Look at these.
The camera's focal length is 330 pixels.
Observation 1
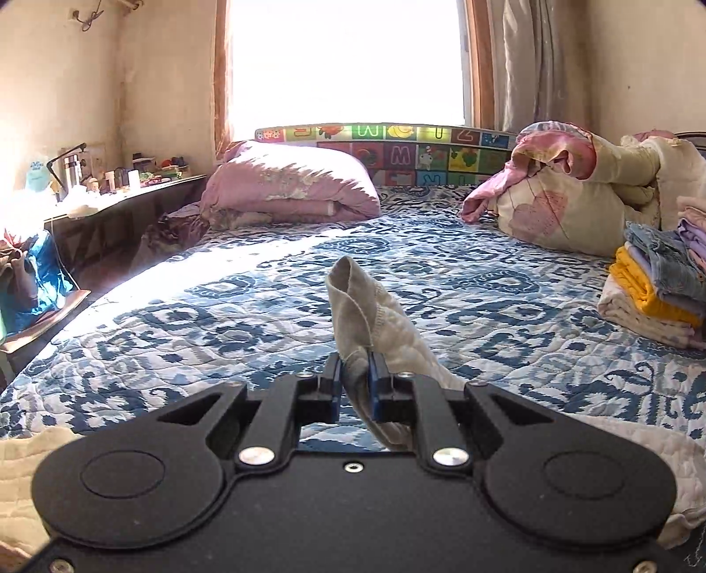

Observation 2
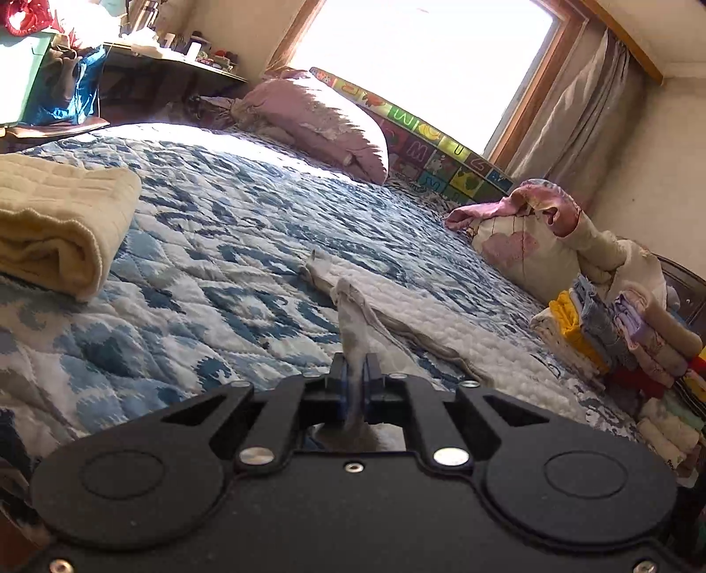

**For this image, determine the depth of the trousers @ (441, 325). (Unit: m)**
Roughly 0.39m.

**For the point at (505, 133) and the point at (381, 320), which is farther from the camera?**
The point at (505, 133).

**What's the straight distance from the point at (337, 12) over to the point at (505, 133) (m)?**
Roughly 1.24m.

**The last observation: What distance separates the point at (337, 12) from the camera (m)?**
Roughly 1.41m.

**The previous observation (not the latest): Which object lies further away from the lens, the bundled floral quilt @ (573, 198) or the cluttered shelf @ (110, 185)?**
The cluttered shelf.

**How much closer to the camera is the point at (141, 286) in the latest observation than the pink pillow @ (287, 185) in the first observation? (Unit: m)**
0.85m.

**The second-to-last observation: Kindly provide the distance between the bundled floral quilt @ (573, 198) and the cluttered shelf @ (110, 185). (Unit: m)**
Roughly 2.01m.

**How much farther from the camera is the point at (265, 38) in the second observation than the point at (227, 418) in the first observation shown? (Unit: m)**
1.39m.

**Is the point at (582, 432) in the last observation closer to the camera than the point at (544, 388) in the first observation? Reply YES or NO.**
YES.

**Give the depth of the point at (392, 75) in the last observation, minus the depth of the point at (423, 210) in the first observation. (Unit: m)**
0.25m.

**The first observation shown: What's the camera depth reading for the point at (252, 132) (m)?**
Roughly 1.60m.

